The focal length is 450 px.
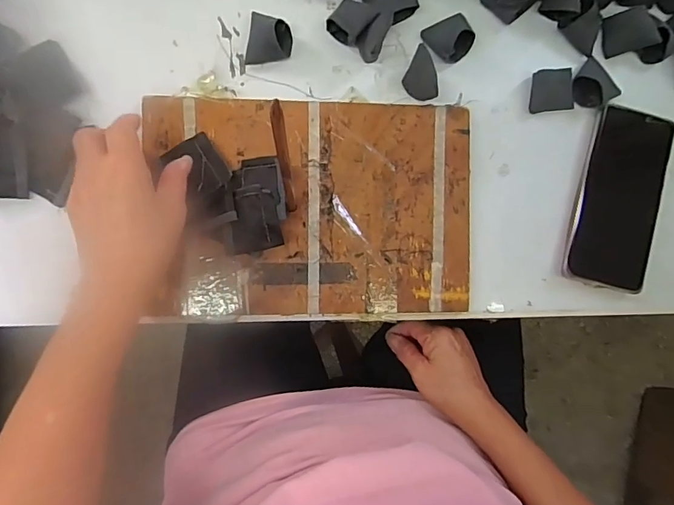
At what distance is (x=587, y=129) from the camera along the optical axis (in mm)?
412

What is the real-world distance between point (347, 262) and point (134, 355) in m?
0.239

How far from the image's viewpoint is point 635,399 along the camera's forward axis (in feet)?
3.952

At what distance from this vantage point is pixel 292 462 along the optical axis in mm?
344

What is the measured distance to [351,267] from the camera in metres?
0.384

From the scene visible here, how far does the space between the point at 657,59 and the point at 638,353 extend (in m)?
1.048

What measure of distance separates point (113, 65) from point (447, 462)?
1.326 feet

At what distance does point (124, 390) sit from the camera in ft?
1.448

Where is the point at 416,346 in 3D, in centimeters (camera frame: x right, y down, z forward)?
(7.7, 9.1, 43.9)

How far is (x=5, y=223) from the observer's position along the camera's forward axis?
364 millimetres

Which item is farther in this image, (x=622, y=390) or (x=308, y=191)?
(x=622, y=390)

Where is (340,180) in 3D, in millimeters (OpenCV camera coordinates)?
(3, -61, 383)

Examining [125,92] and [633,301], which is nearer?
[125,92]

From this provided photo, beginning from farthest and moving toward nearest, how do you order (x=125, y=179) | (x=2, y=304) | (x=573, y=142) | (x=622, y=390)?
(x=622, y=390), (x=573, y=142), (x=2, y=304), (x=125, y=179)

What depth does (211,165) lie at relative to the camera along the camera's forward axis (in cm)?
36.5

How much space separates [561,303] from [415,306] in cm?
13.9

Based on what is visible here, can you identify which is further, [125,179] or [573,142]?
[573,142]

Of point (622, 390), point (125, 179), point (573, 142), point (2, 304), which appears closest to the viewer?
point (125, 179)

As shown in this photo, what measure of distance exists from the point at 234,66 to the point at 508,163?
256 millimetres

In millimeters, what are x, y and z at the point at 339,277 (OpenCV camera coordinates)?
(2, 21, 383)

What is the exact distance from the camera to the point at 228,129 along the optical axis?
0.373 metres

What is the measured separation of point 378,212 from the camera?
1.266 feet

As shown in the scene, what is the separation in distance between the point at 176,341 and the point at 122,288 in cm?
20.1
